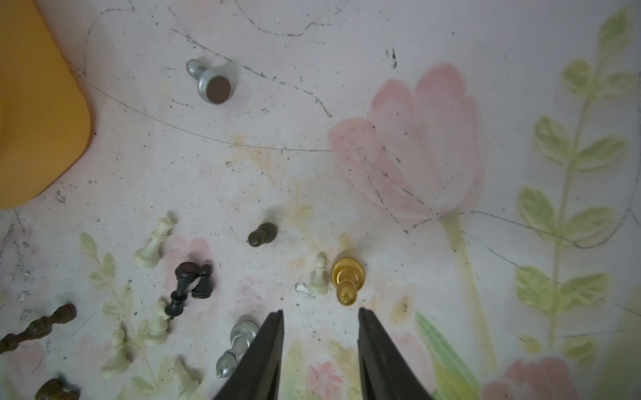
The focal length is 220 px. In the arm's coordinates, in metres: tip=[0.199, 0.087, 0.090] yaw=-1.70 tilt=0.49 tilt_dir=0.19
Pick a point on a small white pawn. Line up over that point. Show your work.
Small white pawn: at (319, 275)
Going straight down, the gripper lands at: (334, 268)
Gap right in the picture: about -0.010 m
Gap up in the picture: about -0.006 m
Picture right, in the arm's axes = (cos(yaw), sin(yaw)) = (cos(-1.70), sin(-1.70)) = (-0.129, -0.992)
Picture up, in the arm's axes = (-sin(yaw), cos(yaw)) = (0.992, -0.129)
Move = gap right * picture right + gap up * picture up = -0.010 * (-0.129, -0.992) + (-0.006) * (0.992, -0.129) = (-0.005, 0.011) m
New position = tip + move = (0.199, 0.087) + (-0.005, 0.011) = (0.194, 0.098) m
Distance to move = sqrt((-0.005)^2 + 0.011^2) = 0.012 m
Lined up to begin with (within 0.02 m)? 0.012 < 0.02, so yes
